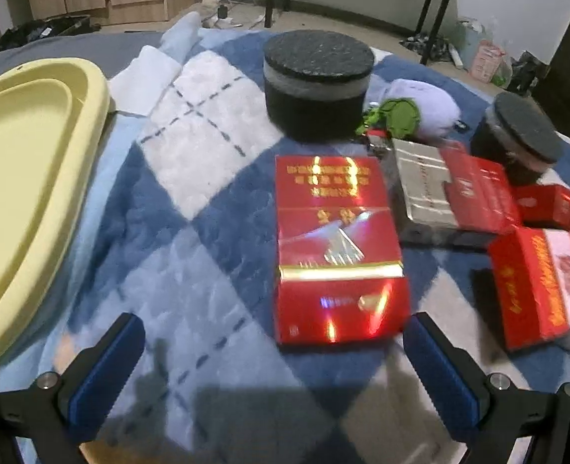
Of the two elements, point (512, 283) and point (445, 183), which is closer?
point (512, 283)

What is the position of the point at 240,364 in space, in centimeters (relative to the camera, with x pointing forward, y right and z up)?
(13.0, -2.0, -6.0)

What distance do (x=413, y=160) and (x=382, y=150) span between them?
0.088 feet

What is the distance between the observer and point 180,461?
10.4 centimetres

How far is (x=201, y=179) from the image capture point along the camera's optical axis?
172 mm

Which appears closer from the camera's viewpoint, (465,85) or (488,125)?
(488,125)

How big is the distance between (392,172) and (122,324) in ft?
0.511

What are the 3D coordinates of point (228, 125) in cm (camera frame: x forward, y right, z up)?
(19.3, -3.7, 7.1)

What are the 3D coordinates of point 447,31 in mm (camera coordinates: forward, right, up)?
(1443, 1070, 1275)

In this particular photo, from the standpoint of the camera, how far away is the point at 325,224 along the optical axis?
0.139m

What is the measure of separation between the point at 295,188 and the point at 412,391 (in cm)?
11.8

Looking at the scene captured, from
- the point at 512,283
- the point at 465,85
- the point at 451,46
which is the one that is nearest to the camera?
the point at 512,283

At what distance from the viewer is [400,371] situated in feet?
0.435

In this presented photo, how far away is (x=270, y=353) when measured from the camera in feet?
0.438

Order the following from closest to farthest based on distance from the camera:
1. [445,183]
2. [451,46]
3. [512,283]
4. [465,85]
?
[512,283] < [445,183] < [465,85] < [451,46]

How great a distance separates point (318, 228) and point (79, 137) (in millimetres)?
145

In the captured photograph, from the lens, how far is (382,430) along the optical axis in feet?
0.387

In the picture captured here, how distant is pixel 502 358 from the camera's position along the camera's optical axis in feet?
0.442

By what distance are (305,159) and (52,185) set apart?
146 mm

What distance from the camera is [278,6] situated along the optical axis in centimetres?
154.0

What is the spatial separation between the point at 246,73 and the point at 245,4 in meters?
1.834

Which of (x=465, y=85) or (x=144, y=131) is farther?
(x=465, y=85)

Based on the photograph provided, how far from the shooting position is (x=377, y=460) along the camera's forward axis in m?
0.110
